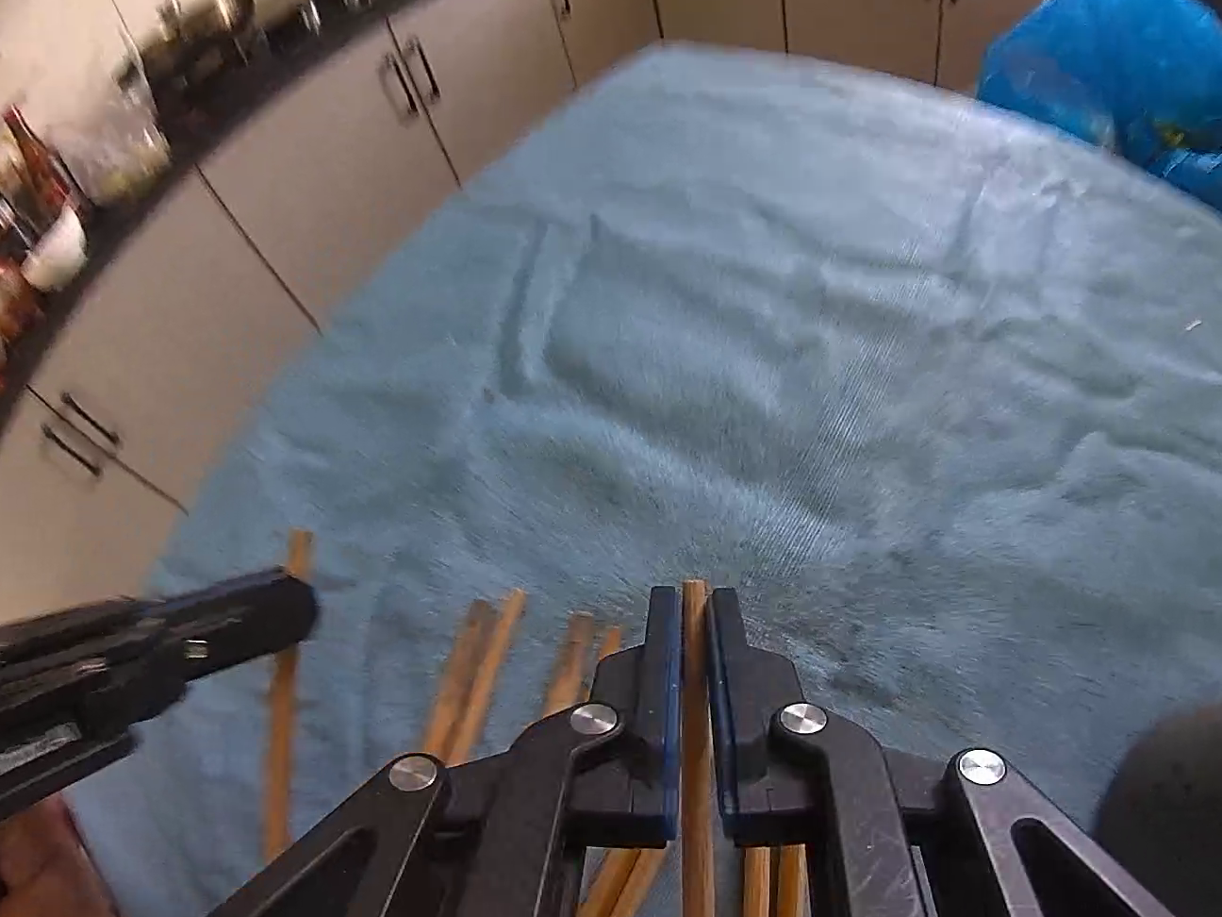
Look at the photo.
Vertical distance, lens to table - 18 cm
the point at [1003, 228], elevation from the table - 0 cm
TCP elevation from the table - 5 cm
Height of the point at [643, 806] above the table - 10 cm
